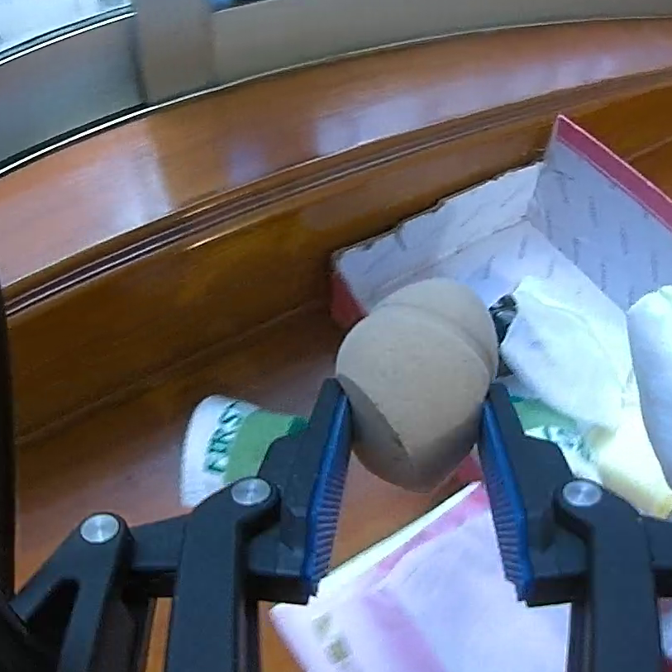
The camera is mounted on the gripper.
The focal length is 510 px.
What's the end-to-end length of the tan ball at 414,367?
Approx. 50 mm.
Please tell me the depth of the tan ball at 414,367 as seen from the camera.
Approx. 107 mm.
check: width of the tan ball at 414,367 < 20 mm?
No.
